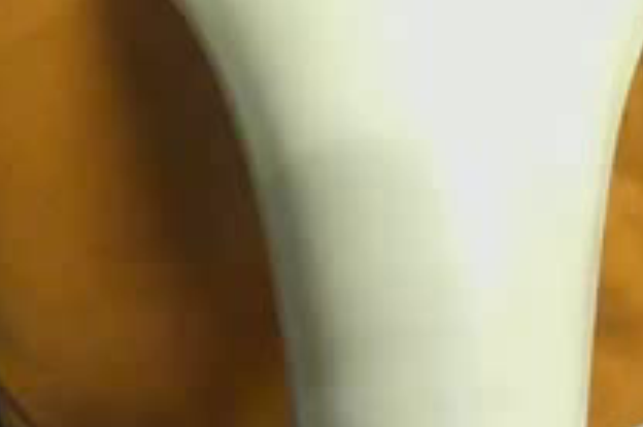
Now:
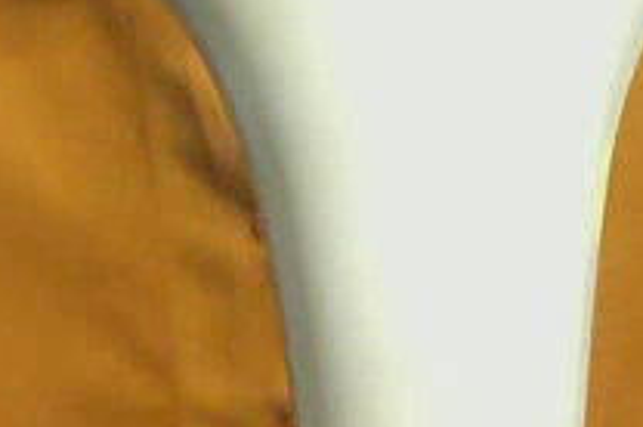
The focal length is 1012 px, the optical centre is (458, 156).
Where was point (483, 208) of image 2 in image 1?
moved
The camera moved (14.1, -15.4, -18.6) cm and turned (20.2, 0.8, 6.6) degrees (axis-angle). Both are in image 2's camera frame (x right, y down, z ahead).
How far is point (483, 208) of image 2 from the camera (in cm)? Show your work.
In image 1: it moved, so can't triangulate
Estimated depth ≈ 11.2 cm
